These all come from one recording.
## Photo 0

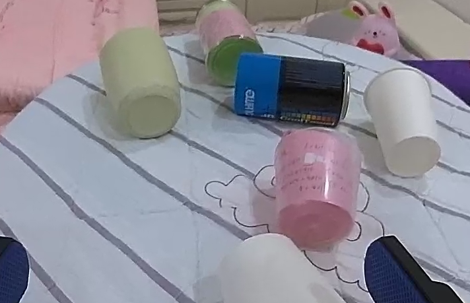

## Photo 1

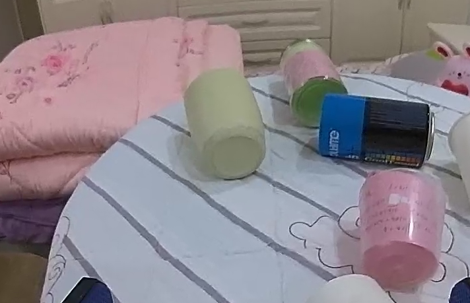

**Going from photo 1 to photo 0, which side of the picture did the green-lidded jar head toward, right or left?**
left

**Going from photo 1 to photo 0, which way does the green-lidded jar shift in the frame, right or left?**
left

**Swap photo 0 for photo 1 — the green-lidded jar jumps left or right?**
right

